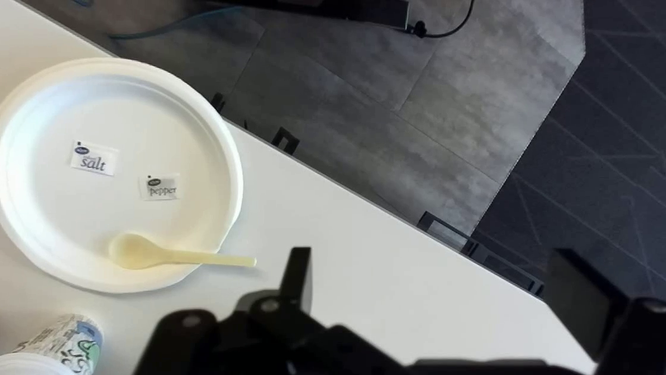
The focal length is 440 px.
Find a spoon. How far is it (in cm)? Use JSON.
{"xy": [159, 256], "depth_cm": 46.1}
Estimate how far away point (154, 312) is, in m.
0.48
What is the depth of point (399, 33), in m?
1.29
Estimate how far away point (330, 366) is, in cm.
8.6
